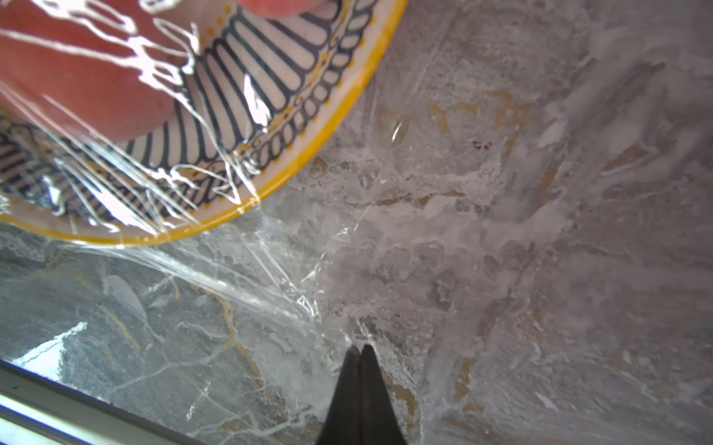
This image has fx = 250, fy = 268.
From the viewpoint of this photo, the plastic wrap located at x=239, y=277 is 12 cm away.
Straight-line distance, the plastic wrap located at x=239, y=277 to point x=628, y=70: 18 cm.
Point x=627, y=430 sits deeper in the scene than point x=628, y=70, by 3 cm.
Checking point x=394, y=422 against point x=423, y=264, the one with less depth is point x=394, y=422.
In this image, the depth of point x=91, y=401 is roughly 15 cm.
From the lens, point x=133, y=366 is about 14 cm away.
